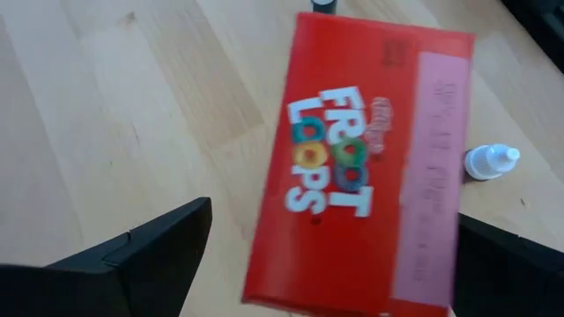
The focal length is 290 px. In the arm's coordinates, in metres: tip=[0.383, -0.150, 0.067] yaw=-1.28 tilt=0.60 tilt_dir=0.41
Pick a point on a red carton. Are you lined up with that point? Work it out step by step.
Red carton: pixel (358, 167)
Going straight down, the gripper lands at: (311, 210)
Offset right in the picture ≈ 0.010 m
Offset up in the picture ≈ 0.005 m
Picture right, in the arm's axes = (cos(yaw), sin(yaw)) = (cos(-1.28), sin(-1.28)) = (0.287, -0.958)
Picture up, in the arm's axes = (-sin(yaw), cos(yaw)) = (0.958, 0.287)
Move = offset right * picture right + offset up * picture up = 0.010 * (0.287, -0.958) + 0.005 * (0.958, 0.287) = (0.008, -0.008) m
New position = tip + move = (0.383, -0.150) + (0.008, -0.008) = (0.391, -0.158) m
Length of the move = sqrt(0.008^2 + (-0.008)^2) = 0.011 m
Lined up (within 0.02 m)? 0.011 < 0.02, so yes
